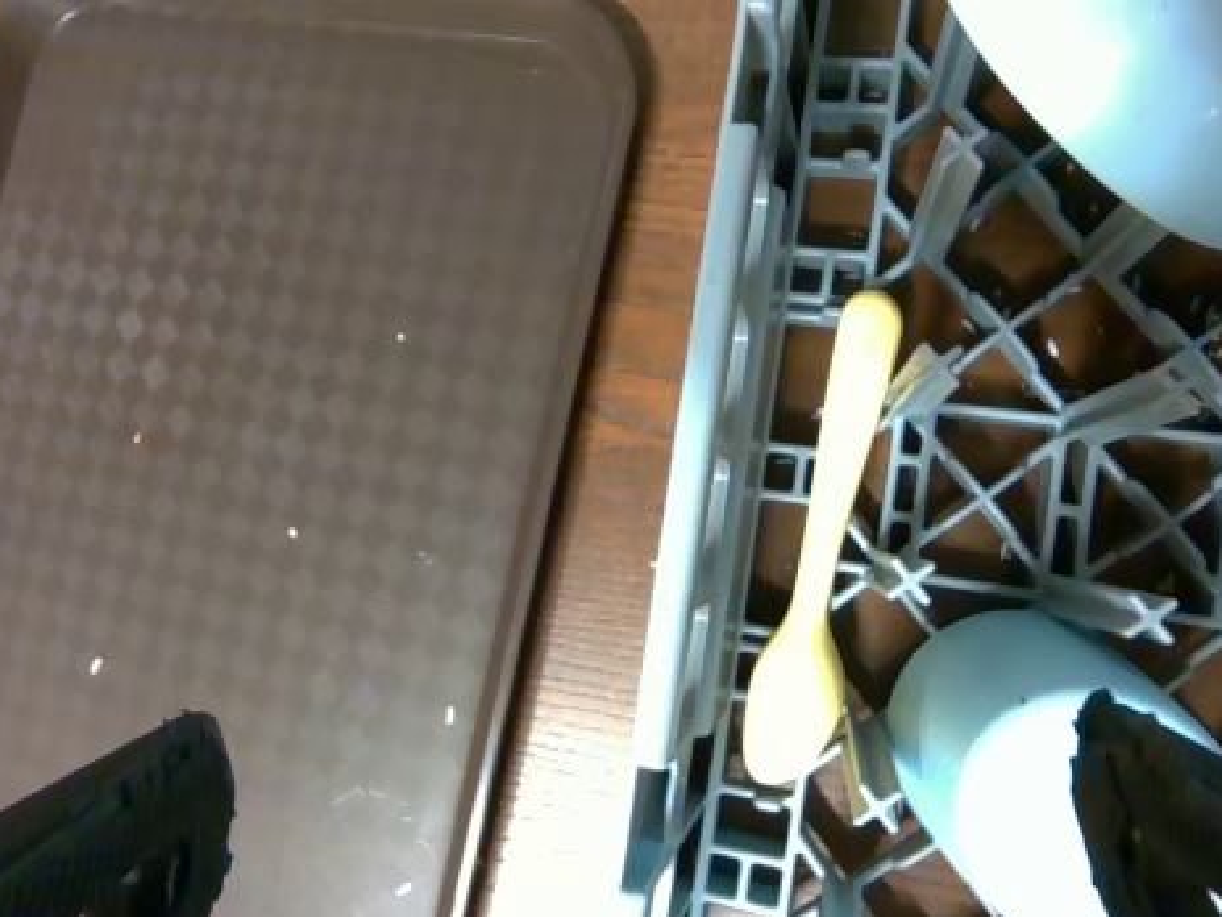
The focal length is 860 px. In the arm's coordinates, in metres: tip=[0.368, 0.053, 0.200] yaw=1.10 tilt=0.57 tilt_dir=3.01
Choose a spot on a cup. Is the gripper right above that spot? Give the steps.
Cup: at (1202, 96)
Spot straight below the gripper: (756, 635)
Offset right in the image: about 0.104 m
Offset up in the image: about 0.125 m
Image right, in the arm's axes = (cos(yaw), sin(yaw)) = (cos(1.10), sin(1.10)) = (0.454, 0.891)
Image up, in the arm's axes = (-sin(yaw), cos(yaw)) = (-0.891, 0.454)
Move = offset right * image right + offset up * image up = 0.104 * (0.454, 0.891) + 0.125 * (-0.891, 0.454) = (-0.064, 0.149) m
New position = tip + move = (0.368, 0.053) + (-0.064, 0.149) = (0.304, 0.202) m
Length of the move = sqrt((-0.064)^2 + 0.149^2) = 0.162 m
Lined up (within 0.02 m)? 0.162 >= 0.02, so no
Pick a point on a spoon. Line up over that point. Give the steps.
Spoon: at (791, 715)
Spot straight below the gripper: (756, 635)
Offset right in the image: about 0.012 m
Offset up in the image: about -0.023 m
Image right, in the arm's axes = (cos(yaw), sin(yaw)) = (cos(1.10), sin(1.10)) = (0.454, 0.891)
Image up, in the arm's axes = (-sin(yaw), cos(yaw)) = (-0.891, 0.454)
Move = offset right * image right + offset up * image up = 0.012 * (0.454, 0.891) + (-0.023) * (-0.891, 0.454) = (0.026, 0.000) m
New position = tip + move = (0.368, 0.053) + (0.026, 0.000) = (0.394, 0.053) m
Length of the move = sqrt(0.026^2 + 0.000^2) = 0.026 m
Lined up to begin with (within 0.02 m)? 0.026 >= 0.02, so no
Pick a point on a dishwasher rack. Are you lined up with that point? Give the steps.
Dishwasher rack: at (844, 119)
Spot straight below the gripper: (756, 635)
Offset right in the image: about 0.032 m
Offset up in the image: about 0.173 m
Image right, in the arm's axes = (cos(yaw), sin(yaw)) = (cos(1.10), sin(1.10)) = (0.454, 0.891)
Image up, in the arm's axes = (-sin(yaw), cos(yaw)) = (-0.891, 0.454)
Move = offset right * image right + offset up * image up = 0.032 * (0.454, 0.891) + 0.173 * (-0.891, 0.454) = (-0.140, 0.107) m
New position = tip + move = (0.368, 0.053) + (-0.140, 0.107) = (0.228, 0.160) m
Length of the move = sqrt((-0.140)^2 + 0.107^2) = 0.176 m
Lined up (within 0.02 m)? 0.176 >= 0.02, so no
